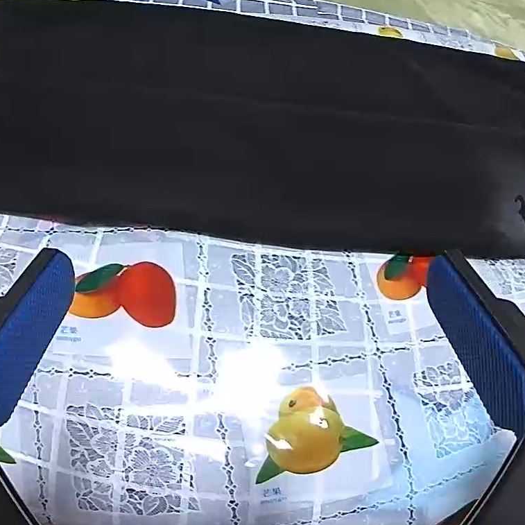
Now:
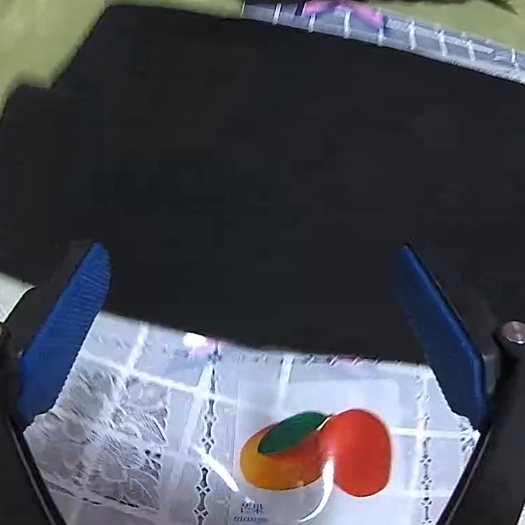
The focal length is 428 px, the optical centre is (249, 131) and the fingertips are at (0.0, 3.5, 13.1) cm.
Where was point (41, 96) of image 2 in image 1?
out of view
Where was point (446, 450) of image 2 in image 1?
[225, 301]
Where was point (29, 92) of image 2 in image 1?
out of view
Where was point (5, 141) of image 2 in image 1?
out of view
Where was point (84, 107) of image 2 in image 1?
out of view
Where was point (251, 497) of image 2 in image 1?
[68, 322]
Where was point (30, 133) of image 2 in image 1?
out of view
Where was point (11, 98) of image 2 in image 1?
out of view
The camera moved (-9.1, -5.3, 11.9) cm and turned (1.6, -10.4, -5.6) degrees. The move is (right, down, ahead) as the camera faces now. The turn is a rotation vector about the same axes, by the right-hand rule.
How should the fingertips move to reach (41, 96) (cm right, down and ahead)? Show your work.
Same point in image 1: out of view, so can't triangulate
Estimated depth ≈ 30.0 cm
Right of the camera ≈ -15.9 cm
Down from the camera ≈ -2.8 cm
Offset = (right, down, depth) - fingertips = (-15.9, -2.8, 30.0) - (0.0, 3.5, 13.1) = (-15.9, -6.3, 16.9) cm
Would closing now pinch that exact spot? no
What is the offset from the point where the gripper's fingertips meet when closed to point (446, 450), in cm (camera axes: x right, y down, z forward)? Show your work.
Same point in image 1: (225, 301)
Lens distortion: too large to triangulate
Estimated depth ≈ 17.8 cm
Right of the camera ≈ 11.5 cm
Down from the camera ≈ 18.6 cm
Offset = (right, down, depth) - fingertips = (11.5, 18.6, 17.8) - (0.0, 3.5, 13.1) = (11.5, 15.1, 4.7) cm
Would closing now pinch that exact spot? no
